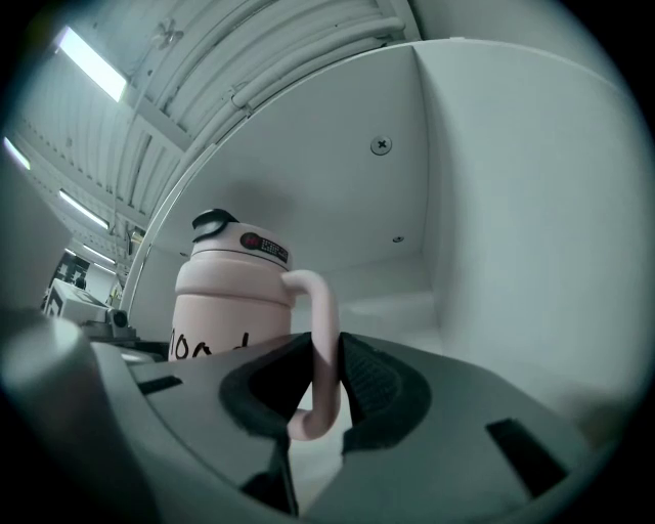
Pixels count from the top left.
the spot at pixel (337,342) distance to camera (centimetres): 9.1
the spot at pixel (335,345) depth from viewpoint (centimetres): 9.0
